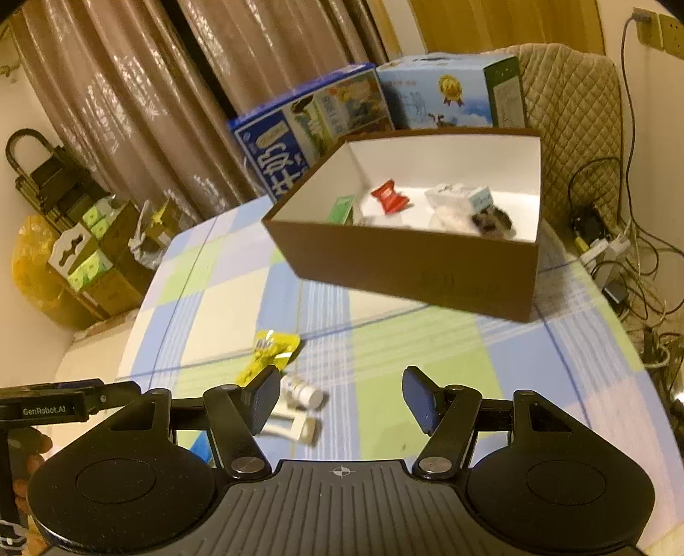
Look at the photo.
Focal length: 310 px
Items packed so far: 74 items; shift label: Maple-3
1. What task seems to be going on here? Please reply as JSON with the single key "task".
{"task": "sorting small items on a table into an open box"}
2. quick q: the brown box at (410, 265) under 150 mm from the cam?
no
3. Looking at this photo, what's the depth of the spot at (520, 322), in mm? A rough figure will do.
315
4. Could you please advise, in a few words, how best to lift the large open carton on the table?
Support it from underneath, keeping it level
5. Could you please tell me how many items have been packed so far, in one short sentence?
So far, 74 items have been packed.
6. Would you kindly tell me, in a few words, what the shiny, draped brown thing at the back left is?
A curtain
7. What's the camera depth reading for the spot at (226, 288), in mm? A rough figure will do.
557
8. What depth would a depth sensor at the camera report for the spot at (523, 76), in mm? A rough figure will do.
484
